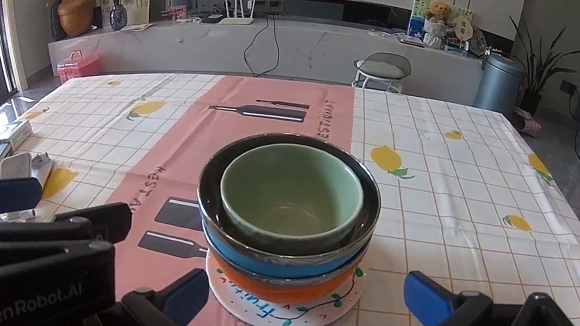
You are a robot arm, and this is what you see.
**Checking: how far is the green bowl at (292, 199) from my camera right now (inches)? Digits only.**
10.1

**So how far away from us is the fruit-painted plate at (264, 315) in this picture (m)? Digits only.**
0.248

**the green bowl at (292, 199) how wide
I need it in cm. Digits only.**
9.5

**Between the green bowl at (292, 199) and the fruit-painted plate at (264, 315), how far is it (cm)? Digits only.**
9.7

